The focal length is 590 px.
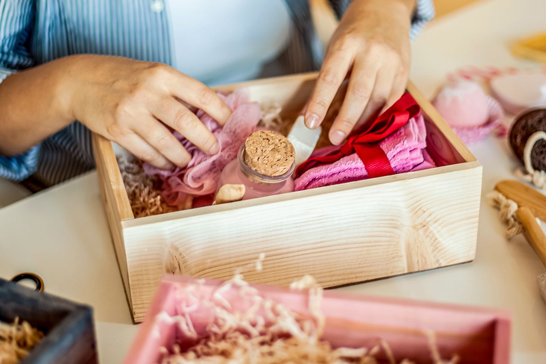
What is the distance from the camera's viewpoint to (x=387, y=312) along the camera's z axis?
42cm

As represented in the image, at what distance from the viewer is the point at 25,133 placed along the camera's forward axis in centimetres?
79

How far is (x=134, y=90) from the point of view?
657mm

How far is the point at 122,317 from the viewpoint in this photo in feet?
2.06

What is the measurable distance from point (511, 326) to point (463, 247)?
26 centimetres

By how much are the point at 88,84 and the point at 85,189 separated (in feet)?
0.54

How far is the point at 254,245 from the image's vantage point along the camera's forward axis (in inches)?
23.2

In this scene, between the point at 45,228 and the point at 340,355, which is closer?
the point at 340,355

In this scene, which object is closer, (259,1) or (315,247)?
(315,247)

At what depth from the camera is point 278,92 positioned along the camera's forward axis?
0.80 meters

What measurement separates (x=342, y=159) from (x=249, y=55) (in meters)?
0.48

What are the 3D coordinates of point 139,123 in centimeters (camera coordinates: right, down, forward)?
(-15, -7, 66)

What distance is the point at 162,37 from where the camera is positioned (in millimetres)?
952

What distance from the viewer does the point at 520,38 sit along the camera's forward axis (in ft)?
3.53

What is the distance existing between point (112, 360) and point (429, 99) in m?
0.61

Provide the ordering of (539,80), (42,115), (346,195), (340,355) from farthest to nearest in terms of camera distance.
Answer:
(539,80)
(42,115)
(346,195)
(340,355)

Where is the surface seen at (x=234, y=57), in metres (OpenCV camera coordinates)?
(-0.07, -0.22, 1.04)

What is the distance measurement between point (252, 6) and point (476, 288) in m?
0.62

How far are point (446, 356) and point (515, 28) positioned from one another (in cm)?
85

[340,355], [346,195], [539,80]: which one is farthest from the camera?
[539,80]

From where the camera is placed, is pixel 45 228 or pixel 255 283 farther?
pixel 45 228

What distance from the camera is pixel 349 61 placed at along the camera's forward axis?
0.73 m

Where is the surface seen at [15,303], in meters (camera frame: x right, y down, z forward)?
(-0.20, 0.09, 0.45)
